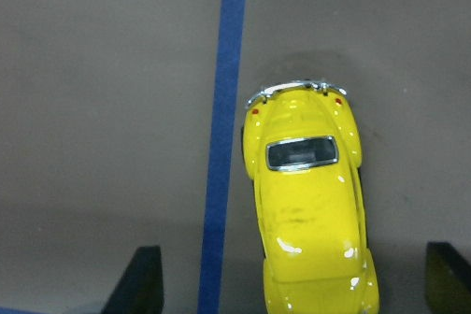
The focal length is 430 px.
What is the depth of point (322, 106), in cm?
17.1
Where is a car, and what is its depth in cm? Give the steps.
Location: (301, 141)
Endpoints: (256, 209), (361, 197)
Span in pixels = √((361 - 256)² + (209 - 197)²) = 106 px
Real span ≈ 4.1 cm
Distance = focal length · real span / span in pixels = 430 · 4.1 / 106 = 16.6 cm
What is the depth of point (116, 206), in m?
0.203
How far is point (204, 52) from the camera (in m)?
0.188
